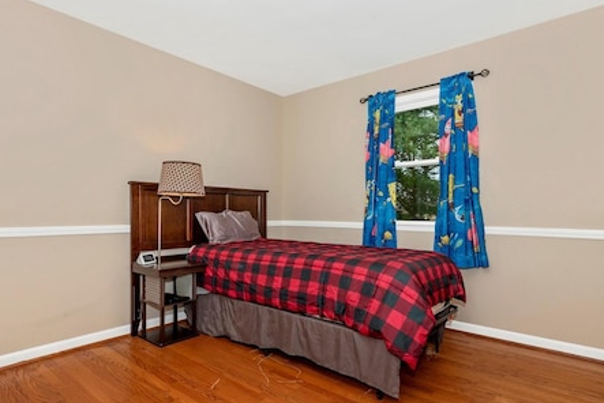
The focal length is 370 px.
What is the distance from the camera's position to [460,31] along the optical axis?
9.97 feet

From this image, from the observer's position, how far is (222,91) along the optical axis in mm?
3841

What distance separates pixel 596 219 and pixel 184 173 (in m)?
2.98

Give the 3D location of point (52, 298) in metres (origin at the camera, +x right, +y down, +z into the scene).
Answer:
(-1.77, 0.69, 2.50)

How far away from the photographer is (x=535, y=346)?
113 inches

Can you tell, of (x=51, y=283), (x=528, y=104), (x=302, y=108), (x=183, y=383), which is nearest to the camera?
(x=183, y=383)

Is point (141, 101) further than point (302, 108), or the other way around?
point (302, 108)

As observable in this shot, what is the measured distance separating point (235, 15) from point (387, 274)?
213cm

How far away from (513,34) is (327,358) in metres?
2.83

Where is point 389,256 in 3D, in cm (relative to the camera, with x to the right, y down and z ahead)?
(58, 37, 251)

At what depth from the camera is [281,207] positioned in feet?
15.0

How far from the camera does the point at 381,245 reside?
11.7 feet

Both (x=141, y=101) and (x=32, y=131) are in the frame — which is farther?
(x=141, y=101)

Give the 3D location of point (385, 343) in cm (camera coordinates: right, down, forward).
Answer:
(45, 78, 204)

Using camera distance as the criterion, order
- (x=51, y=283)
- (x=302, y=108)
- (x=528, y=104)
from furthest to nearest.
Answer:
(x=302, y=108)
(x=528, y=104)
(x=51, y=283)

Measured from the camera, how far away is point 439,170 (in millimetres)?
3371

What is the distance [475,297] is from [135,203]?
292 cm

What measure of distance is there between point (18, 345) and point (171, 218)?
1393mm

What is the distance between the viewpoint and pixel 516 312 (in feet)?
9.72

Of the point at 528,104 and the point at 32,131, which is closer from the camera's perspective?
the point at 32,131

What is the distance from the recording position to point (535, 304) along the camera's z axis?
9.48 ft

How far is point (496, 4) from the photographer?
2663 millimetres

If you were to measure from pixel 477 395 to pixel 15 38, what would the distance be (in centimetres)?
362
